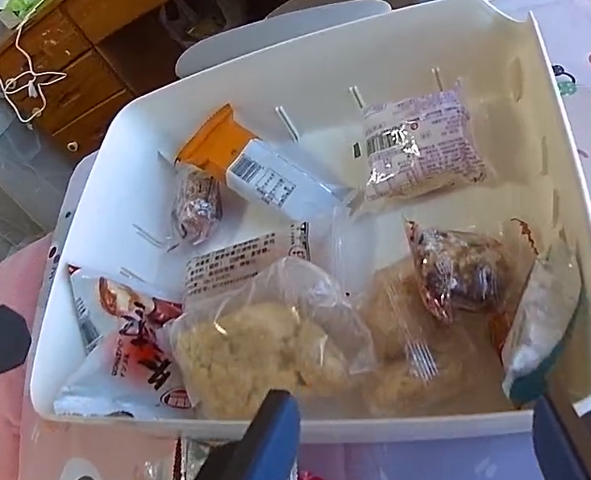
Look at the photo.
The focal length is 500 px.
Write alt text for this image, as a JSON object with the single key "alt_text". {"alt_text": "Wrapped snacks in assorted packaging inside a white plastic bin, seen from above, with dark gripper parts at the edges of the view."}
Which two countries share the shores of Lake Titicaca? Lake Titicaca is shared by Peru and Bolivia.
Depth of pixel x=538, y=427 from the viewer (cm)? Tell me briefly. The estimated depth of pixel x=538, y=427 from the camera is 9.7 cm.
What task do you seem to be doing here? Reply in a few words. Handling packaged snacks in a bin
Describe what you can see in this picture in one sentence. A white plastic bin holding an assortment of individually wrapped snacks sits on a pastel-coloured surface, with wooden drawers and a white cable visible in the background.
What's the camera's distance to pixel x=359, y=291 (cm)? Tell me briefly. From the lens, pixel x=359, y=291 is about 28.2 cm away.
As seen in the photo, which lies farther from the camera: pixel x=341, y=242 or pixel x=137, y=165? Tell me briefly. Ranking pixel x=341, y=242 and pixel x=137, y=165 by depth, the farther comes out as pixel x=137, y=165.
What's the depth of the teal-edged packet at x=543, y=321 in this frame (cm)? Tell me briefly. The teal-edged packet at x=543, y=321 appears at a camera distance of 17.2 cm.
